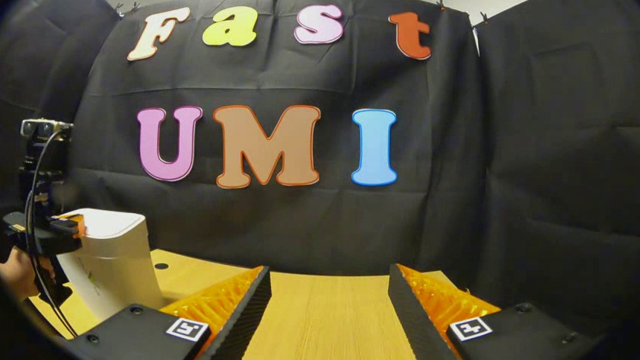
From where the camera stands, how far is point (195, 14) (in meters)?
0.834

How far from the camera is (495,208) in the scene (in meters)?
0.807

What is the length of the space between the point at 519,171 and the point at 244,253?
1070 mm

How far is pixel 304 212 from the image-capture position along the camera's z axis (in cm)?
86.2

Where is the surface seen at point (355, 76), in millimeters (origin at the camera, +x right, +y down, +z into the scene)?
(126, -424, 831)

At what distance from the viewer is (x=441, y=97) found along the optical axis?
2.712 ft

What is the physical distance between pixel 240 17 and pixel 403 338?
1397 millimetres

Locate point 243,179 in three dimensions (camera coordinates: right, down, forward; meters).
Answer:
(-0.266, -0.004, 0.845)

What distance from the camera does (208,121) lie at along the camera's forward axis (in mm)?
838

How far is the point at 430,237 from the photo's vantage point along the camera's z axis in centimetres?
87.0

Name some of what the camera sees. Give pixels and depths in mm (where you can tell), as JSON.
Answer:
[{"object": "white plastic desktop garbage bin", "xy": [114, 261]}, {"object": "light wooden tabletop", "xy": [316, 337], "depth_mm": 459}]

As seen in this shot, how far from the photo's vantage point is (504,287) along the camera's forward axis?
0.677 meters

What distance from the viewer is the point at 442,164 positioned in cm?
86.0

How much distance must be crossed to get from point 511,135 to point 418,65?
1.597ft

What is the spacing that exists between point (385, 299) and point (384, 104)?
0.739 meters
